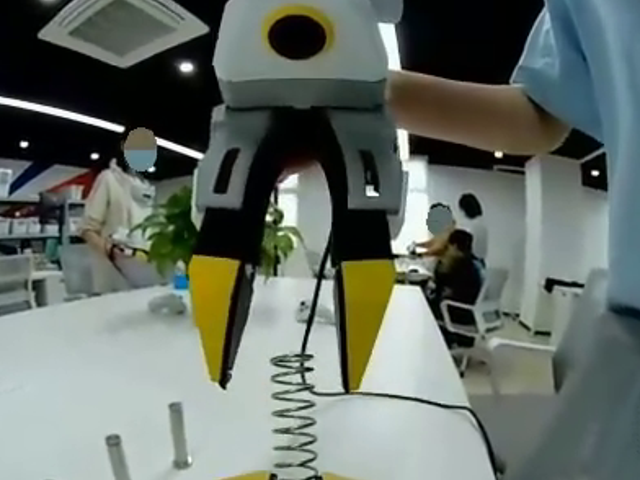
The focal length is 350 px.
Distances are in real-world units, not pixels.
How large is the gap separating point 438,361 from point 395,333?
20.0 cm

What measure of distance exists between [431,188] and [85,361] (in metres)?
5.332

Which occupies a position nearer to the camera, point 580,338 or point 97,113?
point 580,338

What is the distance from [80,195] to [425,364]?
580.8 cm

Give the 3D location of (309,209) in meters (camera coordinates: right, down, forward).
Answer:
(-0.165, -0.481, 5.466)

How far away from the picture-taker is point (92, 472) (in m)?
0.185

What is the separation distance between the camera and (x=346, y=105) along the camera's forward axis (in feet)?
0.525

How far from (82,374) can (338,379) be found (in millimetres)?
378

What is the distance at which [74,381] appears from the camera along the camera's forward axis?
359 millimetres

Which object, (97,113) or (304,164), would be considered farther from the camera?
(97,113)

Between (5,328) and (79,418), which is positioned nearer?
(79,418)

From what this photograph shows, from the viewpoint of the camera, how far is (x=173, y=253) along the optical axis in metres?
0.744

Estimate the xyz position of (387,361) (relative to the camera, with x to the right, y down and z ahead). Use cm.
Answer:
(11.3, 19.5, 53.2)

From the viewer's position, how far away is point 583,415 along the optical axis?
0.176m

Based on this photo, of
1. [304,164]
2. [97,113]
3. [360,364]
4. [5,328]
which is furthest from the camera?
[97,113]

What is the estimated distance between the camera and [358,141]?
15.4cm

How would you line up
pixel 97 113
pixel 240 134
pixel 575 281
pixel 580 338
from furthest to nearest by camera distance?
pixel 97 113 → pixel 575 281 → pixel 580 338 → pixel 240 134

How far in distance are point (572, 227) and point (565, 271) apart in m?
0.577

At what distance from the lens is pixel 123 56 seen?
2238 millimetres

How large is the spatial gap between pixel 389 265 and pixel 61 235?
4940 millimetres

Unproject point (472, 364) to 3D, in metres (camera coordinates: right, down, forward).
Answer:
(1.253, 0.950, 2.466)

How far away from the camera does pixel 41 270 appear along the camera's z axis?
8.724 feet

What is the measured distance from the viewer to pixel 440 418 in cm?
33.3
